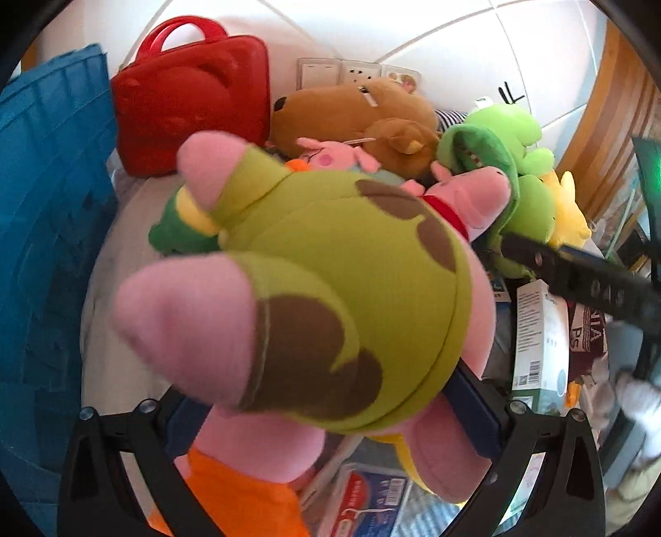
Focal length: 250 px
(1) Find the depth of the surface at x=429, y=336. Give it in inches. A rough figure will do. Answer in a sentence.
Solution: The z-distance from the camera to the surface at x=429, y=336 is 3 in.
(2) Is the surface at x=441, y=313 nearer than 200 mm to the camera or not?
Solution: yes
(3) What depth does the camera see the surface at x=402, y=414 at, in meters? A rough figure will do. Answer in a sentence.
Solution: Relative to the camera, the surface at x=402, y=414 sits at a depth of 0.08 m.
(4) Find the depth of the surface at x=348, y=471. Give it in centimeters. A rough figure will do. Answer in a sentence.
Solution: The estimated depth of the surface at x=348, y=471 from the camera is 15 cm.
